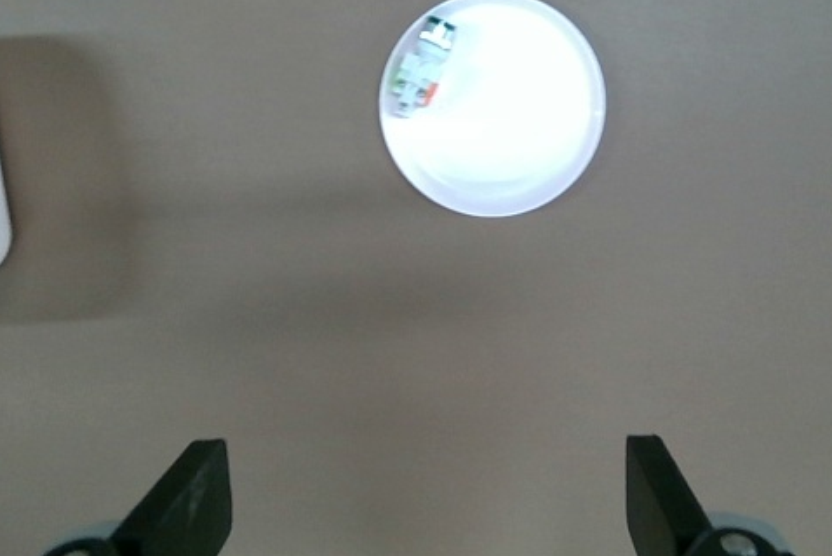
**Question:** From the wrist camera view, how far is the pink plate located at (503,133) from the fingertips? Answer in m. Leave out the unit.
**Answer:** 0.427

